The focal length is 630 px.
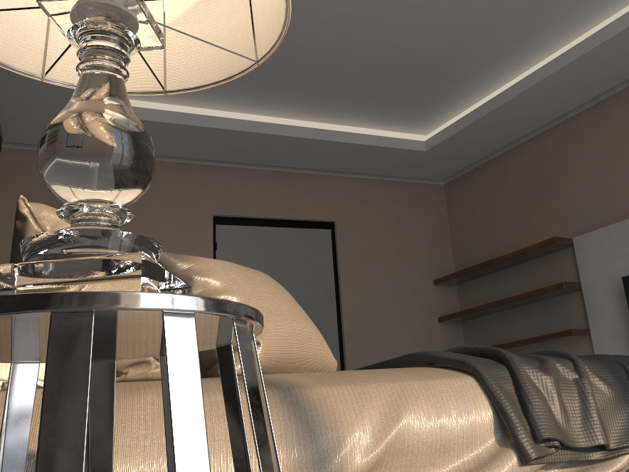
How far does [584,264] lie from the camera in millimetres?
4214

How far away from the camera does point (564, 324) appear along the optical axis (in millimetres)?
4378

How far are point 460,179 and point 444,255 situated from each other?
709 mm

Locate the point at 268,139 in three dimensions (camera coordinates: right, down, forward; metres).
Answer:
(-0.33, -0.70, 4.64)

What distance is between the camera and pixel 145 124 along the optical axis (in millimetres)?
4345

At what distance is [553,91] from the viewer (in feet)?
13.4

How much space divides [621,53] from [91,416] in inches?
150

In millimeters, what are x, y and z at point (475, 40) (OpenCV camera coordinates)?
(1007, -1228, 3798)

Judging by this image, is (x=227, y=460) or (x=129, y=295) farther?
(x=227, y=460)

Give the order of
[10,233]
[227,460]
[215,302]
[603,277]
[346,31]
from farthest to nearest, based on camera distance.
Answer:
1. [10,233]
2. [603,277]
3. [346,31]
4. [227,460]
5. [215,302]

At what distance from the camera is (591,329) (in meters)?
4.12

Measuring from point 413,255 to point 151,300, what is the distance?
193 inches

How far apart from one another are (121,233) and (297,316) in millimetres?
1150

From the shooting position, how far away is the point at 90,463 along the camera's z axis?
86 centimetres

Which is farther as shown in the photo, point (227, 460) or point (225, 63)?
point (227, 460)

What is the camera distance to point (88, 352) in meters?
0.55

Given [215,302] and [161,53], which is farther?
[161,53]

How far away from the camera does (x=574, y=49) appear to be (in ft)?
12.2

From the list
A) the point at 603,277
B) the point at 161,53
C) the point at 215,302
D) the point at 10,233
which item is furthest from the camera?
the point at 10,233

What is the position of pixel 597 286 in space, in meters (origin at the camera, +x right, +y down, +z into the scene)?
(1.94, 0.35, 4.11)

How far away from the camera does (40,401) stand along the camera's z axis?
1.19m

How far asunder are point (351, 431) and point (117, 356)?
592mm

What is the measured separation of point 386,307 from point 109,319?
4646mm
